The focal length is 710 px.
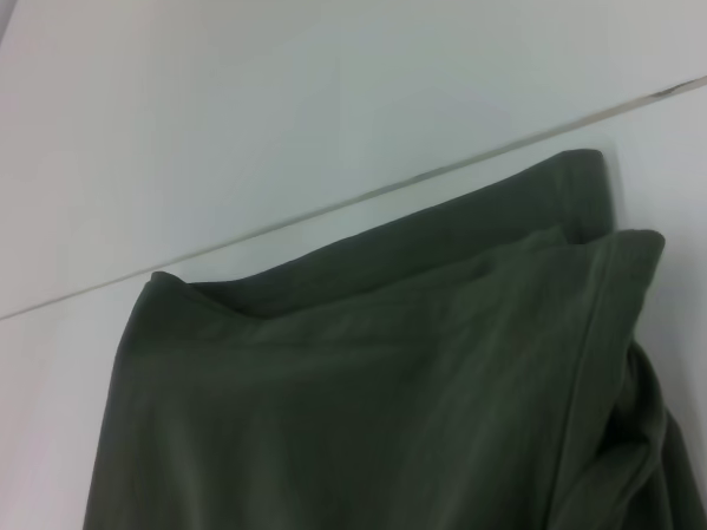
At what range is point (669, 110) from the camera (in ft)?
0.897

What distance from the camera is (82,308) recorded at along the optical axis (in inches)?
18.84

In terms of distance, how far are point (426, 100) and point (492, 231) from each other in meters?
0.094

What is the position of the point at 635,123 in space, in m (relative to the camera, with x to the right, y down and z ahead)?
(0.110, -0.056, 0.280)

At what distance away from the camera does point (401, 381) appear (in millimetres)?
284

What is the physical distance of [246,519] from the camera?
0.301m

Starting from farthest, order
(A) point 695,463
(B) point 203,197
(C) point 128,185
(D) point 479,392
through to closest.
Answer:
(C) point 128,185 → (B) point 203,197 → (D) point 479,392 → (A) point 695,463

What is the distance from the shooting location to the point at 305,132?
410 millimetres

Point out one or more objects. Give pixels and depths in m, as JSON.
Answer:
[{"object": "shirt", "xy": [372, 392], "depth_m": 0.289}]

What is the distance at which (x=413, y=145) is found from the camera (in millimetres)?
351

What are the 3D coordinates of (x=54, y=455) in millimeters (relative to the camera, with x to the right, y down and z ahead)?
(-175, 112, 427)

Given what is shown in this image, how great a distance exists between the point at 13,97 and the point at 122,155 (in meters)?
0.275

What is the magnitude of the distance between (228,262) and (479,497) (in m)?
0.215

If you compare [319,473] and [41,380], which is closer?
[319,473]

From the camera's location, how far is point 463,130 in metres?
0.335

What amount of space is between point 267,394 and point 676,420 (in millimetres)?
167

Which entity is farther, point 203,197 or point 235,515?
point 203,197

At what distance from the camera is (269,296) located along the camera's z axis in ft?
1.199
